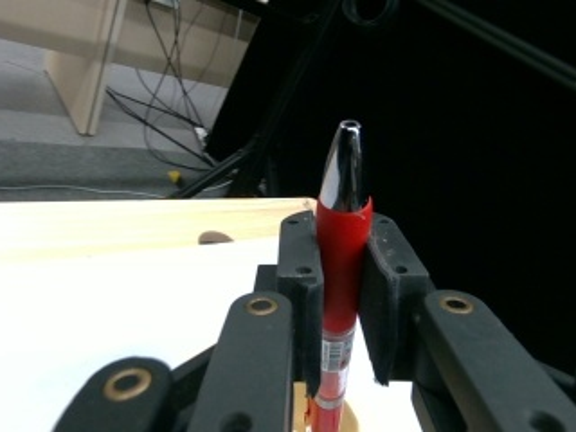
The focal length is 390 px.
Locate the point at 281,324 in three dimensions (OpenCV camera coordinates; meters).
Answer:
(-0.001, 0.018, 0.066)

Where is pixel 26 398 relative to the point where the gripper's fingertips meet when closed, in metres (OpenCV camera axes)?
(-0.175, 0.105, 0.132)

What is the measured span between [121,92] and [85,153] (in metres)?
0.604

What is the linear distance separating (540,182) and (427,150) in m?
0.312

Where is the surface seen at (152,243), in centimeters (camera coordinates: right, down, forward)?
(-14.5, 3.0, 42.3)

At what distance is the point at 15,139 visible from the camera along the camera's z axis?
4.801 ft

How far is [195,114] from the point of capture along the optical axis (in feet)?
6.884

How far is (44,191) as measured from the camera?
1.335 m

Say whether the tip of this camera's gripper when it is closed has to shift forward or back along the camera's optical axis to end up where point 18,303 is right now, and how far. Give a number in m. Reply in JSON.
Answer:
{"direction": "forward", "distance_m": 0.175}

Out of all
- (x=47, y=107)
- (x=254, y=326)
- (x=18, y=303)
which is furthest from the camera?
(x=47, y=107)

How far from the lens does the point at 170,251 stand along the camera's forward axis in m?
0.397

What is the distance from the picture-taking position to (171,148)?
1.900 metres

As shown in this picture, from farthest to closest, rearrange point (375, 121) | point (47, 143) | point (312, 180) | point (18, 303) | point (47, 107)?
point (47, 107), point (47, 143), point (312, 180), point (375, 121), point (18, 303)

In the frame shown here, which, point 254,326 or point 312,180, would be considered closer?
point 254,326

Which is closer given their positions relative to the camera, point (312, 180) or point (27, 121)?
point (312, 180)

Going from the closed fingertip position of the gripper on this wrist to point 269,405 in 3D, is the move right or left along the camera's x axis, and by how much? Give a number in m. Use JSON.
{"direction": "left", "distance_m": 0.016}

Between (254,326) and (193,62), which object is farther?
(193,62)

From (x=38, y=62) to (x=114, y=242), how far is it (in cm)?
201.0

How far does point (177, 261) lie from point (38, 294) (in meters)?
0.120

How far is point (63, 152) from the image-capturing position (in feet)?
5.028

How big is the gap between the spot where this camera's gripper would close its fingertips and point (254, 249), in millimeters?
355

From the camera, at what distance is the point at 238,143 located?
167.2 centimetres

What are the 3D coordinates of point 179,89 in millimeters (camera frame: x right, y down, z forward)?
(-570, -668, 2075)

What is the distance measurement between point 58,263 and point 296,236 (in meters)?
0.302

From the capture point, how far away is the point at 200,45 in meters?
1.675

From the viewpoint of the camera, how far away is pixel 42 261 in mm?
323

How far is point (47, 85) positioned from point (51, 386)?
1971mm
